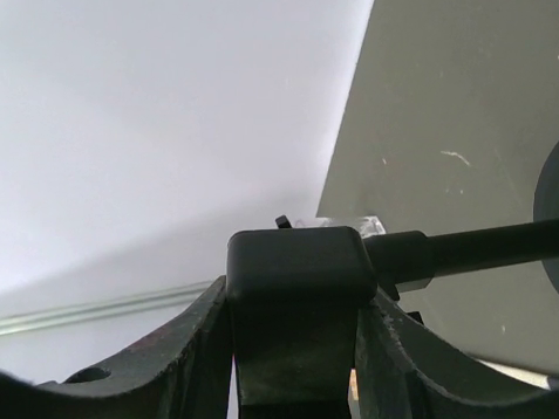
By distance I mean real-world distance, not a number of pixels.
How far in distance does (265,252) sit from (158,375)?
0.180ft

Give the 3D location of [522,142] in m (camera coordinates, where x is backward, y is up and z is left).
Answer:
(-0.277, 0.042, -0.151)

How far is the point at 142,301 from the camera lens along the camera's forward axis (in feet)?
3.21

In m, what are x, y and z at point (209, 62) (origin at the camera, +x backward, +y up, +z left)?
(-0.515, 0.162, 0.077)

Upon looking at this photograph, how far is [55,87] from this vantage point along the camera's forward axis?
504mm

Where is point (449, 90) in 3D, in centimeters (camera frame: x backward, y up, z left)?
(-34.9, 9.2, -13.2)

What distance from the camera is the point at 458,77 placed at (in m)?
0.34

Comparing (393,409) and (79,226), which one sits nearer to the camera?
(393,409)

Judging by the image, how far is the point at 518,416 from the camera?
1.55 inches

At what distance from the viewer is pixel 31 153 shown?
578mm

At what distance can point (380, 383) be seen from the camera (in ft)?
0.29

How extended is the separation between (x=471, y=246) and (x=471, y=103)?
18.9 centimetres

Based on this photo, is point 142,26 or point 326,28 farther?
point 326,28

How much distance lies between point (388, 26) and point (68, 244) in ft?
1.94

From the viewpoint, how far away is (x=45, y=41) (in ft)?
1.51

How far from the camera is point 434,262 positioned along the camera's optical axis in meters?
0.16

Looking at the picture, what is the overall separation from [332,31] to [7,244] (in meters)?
0.58

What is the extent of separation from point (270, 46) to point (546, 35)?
0.32 meters

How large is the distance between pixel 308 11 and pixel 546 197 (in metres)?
0.34

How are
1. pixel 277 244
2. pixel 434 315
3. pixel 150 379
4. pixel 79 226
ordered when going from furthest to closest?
pixel 79 226, pixel 434 315, pixel 277 244, pixel 150 379

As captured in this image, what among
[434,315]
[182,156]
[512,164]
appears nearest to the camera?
[512,164]

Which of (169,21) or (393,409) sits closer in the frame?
(393,409)

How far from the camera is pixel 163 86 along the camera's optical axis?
52.9 cm
